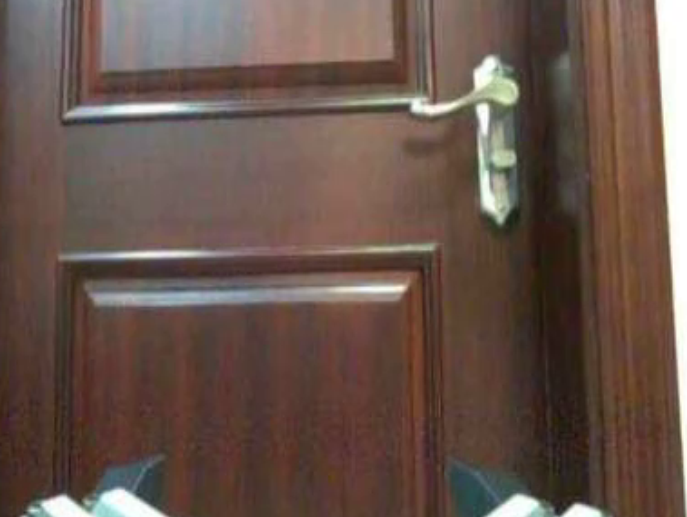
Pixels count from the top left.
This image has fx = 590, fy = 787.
The 3D distance between the point at (550, 454) and the point at (432, 253) comes to 8.0 inches.
The distance of the point at (40, 169) from the point at (178, 439) is about 11.5 inches.
The distance of the point at (111, 129) from the point at (48, 396) is about 9.7 inches.
Measured from the camera, the point at (432, 253) is 27.1 inches away.
From the viewpoint of this photo, the point at (40, 169) is 26.5 inches away.
